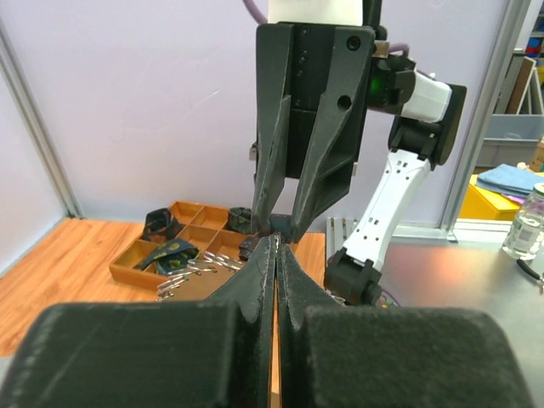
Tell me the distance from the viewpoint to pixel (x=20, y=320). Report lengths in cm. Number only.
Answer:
62.7
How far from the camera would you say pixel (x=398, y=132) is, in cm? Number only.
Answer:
54.0
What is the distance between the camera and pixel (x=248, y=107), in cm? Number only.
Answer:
74.1
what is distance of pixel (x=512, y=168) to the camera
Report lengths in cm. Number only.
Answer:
127.3
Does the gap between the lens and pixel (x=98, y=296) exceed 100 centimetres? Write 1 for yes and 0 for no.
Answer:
0
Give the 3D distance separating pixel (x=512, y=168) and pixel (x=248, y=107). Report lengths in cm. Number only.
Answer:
111.6
